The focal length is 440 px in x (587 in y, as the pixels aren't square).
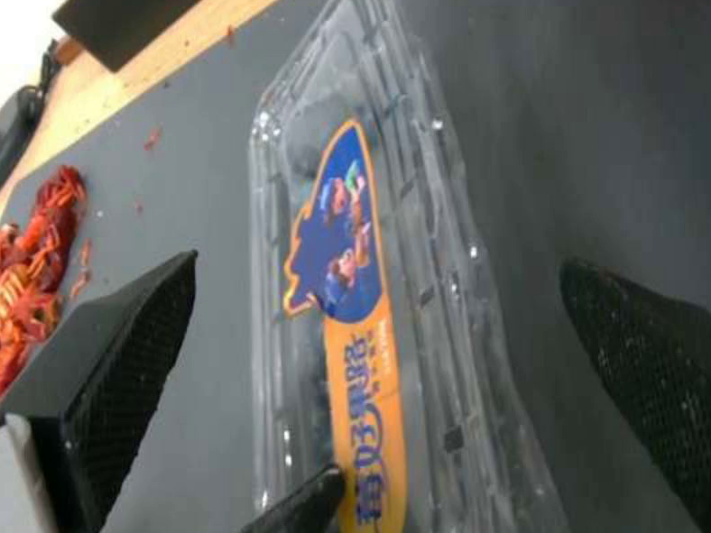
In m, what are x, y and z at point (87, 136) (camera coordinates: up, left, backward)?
(0.116, 0.320, -0.504)

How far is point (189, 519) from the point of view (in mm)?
229

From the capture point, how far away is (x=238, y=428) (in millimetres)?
232

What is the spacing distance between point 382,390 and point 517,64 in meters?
0.14

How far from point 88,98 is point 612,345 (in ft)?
2.08

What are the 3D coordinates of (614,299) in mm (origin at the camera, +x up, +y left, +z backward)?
(-6, -58, -100)

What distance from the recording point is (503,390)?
17.0 centimetres

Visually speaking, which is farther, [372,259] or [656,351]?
[372,259]

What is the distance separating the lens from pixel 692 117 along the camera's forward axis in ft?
0.55

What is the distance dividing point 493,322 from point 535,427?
0.03 meters

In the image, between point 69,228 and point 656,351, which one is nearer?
point 656,351

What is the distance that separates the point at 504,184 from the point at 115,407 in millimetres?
169

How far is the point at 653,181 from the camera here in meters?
0.17

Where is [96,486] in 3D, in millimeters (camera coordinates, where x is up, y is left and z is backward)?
(-28, 44, -74)

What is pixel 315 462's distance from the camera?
19.9 centimetres

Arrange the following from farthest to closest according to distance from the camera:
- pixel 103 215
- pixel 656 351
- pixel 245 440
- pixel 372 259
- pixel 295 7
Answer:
pixel 103 215
pixel 295 7
pixel 245 440
pixel 372 259
pixel 656 351

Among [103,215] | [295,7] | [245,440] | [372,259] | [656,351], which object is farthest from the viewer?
[103,215]

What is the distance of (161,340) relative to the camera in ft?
0.32

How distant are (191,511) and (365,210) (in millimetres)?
155

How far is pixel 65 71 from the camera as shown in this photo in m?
0.66

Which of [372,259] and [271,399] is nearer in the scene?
[372,259]

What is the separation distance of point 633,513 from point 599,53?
0.463 ft

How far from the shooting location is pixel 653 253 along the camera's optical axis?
15.8cm
